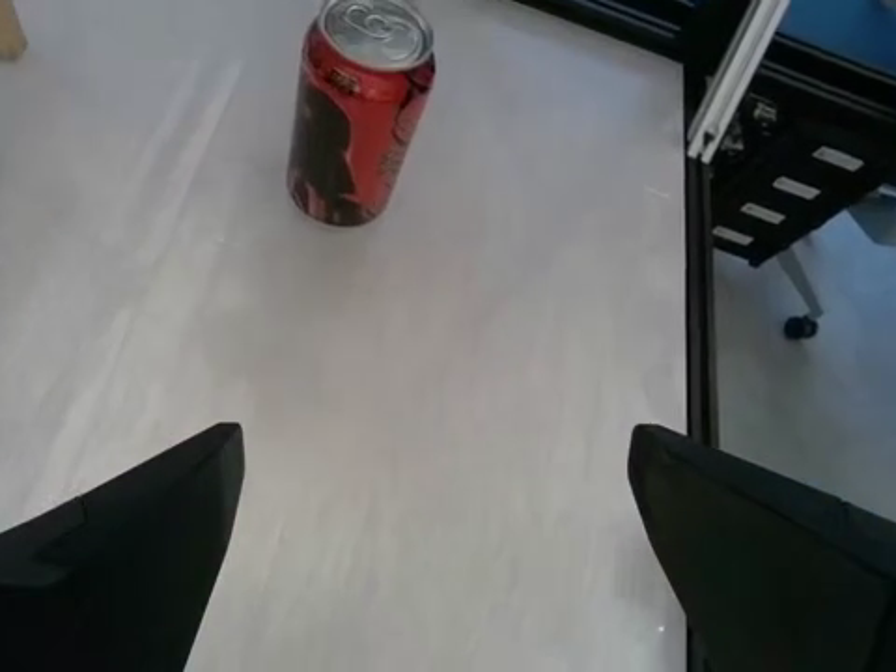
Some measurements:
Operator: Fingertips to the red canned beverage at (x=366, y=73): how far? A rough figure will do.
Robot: Approx. 0.22 meters.
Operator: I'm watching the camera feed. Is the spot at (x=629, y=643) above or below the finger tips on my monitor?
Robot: Below.
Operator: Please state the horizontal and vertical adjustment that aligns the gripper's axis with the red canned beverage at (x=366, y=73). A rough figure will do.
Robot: Left: 0.02 meters / up: 0.08 meters.
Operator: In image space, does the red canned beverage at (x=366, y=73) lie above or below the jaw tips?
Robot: Above.
